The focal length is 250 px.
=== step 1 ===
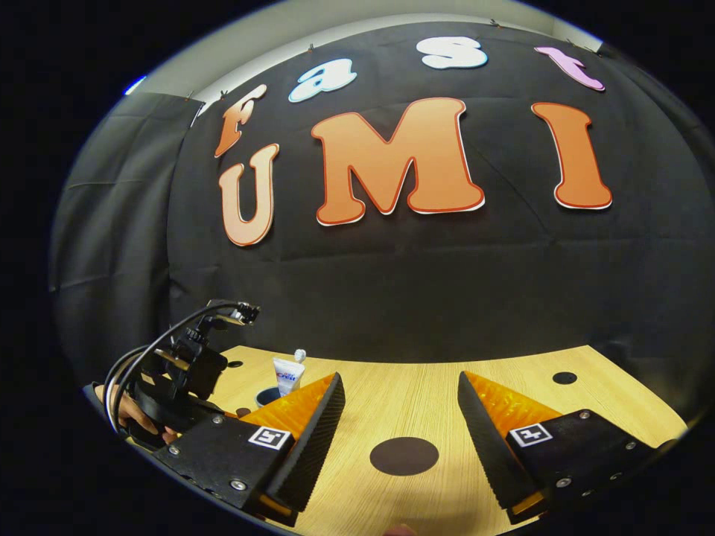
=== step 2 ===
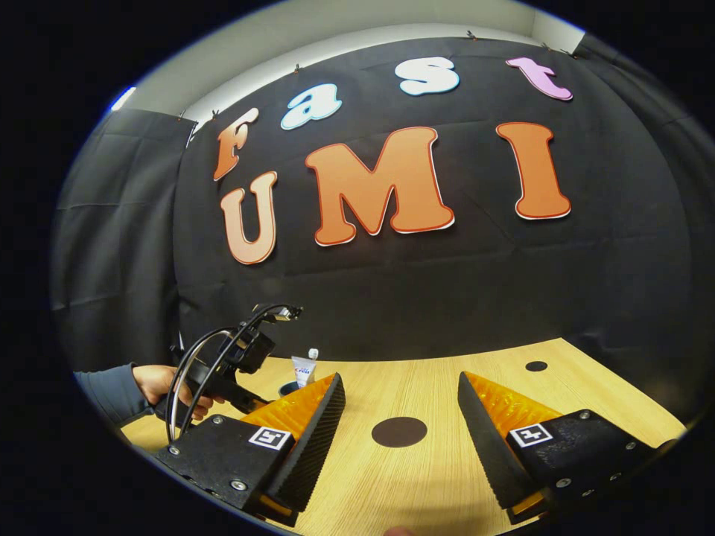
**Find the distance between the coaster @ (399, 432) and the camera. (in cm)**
~30.2 centimeters

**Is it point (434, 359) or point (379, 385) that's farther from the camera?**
Point (434, 359)

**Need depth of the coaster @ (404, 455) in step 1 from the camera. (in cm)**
~22.0 centimeters

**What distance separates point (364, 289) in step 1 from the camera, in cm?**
~54.6 centimeters

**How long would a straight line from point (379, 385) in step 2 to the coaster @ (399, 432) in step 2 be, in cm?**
~19.4 centimeters

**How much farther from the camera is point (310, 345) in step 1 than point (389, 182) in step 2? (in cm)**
9.3 centimeters

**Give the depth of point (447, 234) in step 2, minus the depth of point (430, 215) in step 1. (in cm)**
7.4 centimeters

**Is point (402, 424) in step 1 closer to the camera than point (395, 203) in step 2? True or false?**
True

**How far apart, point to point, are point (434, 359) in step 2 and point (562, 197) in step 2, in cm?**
~58.9 centimeters

